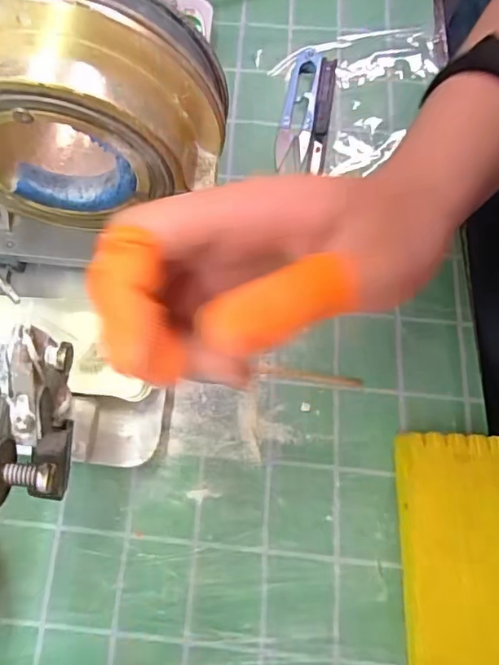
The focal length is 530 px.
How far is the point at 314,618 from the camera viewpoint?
0.29m

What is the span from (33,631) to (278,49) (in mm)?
424

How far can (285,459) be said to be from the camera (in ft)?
1.03

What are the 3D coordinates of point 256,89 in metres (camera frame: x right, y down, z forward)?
(0.001, -0.186, 0.392)

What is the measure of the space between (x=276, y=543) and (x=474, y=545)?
10.0 cm

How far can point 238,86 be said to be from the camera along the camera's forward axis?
39.2 cm

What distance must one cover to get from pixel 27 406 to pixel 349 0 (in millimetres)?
415

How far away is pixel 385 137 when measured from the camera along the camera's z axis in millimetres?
388

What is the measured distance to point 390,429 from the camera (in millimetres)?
330

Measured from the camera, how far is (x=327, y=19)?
0.42 meters

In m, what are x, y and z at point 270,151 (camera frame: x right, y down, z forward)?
(0.011, -0.134, 0.381)

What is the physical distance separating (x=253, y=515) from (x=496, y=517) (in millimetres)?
125

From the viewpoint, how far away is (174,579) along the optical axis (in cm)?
29.4

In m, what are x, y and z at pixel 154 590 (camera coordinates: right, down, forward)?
(-0.055, 0.138, 0.291)

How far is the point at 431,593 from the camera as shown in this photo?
0.924 ft

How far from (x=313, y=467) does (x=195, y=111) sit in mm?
210

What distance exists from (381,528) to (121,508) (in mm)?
146

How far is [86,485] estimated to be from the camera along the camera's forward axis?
11.89 inches
